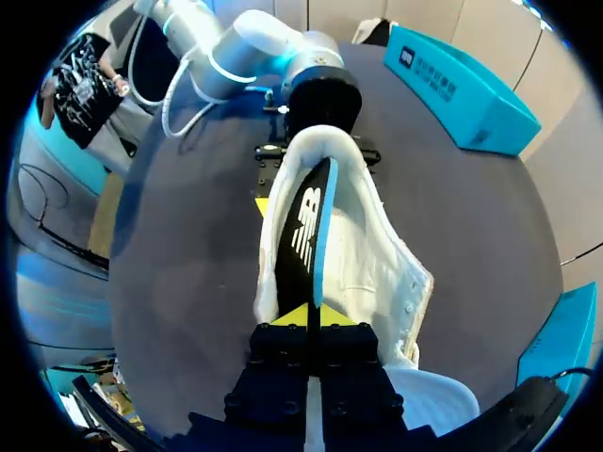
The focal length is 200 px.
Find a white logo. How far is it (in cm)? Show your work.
Location: (308, 209)
Opposite edges: (300, 257), (310, 188)
Apparent span = sqrt((310 - 300)^2 + (257 - 188)^2) = 70 px
Physical span ≈ 4.3 cm
Distance from the camera = focal length * physical span / apparent span = 200 * 4.3 / 70 = 12.3 cm
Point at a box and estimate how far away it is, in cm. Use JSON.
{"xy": [450, 87], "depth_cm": 22.7}
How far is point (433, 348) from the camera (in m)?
0.168
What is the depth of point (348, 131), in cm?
19.0
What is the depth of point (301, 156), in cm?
12.0
